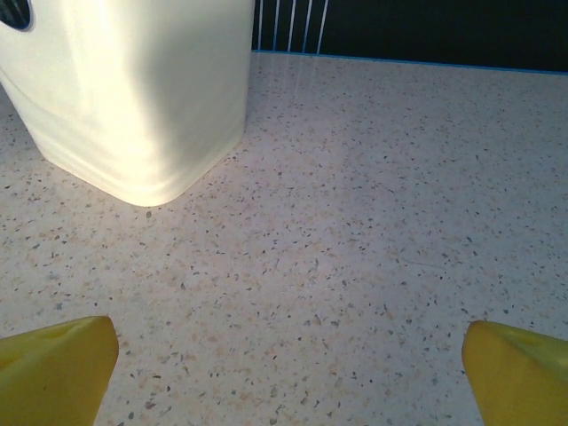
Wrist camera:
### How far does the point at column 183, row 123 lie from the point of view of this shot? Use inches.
Estimated at 7.7 inches.

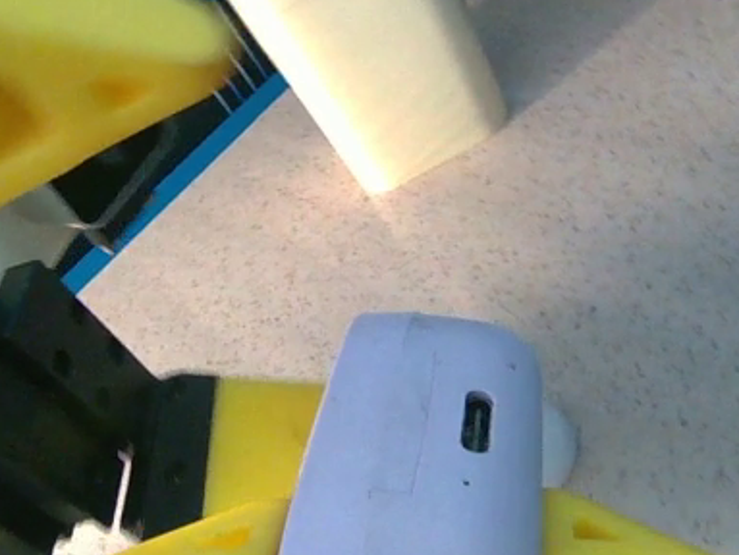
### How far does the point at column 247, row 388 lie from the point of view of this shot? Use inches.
Estimated at 7.5 inches.

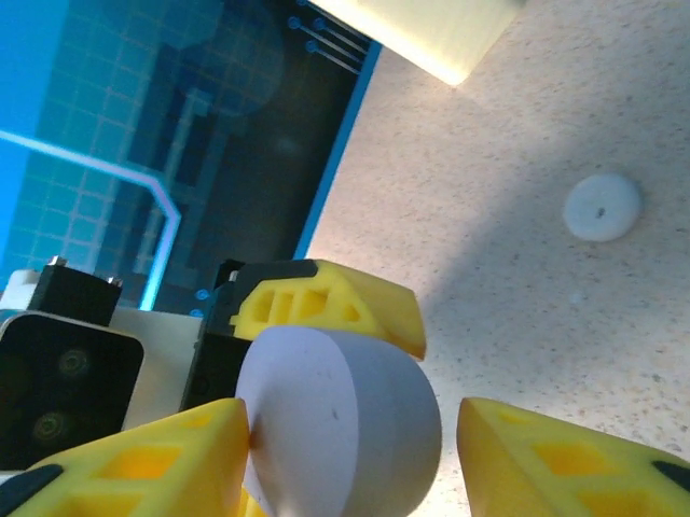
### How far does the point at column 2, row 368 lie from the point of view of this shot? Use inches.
Estimated at 4.3 inches.

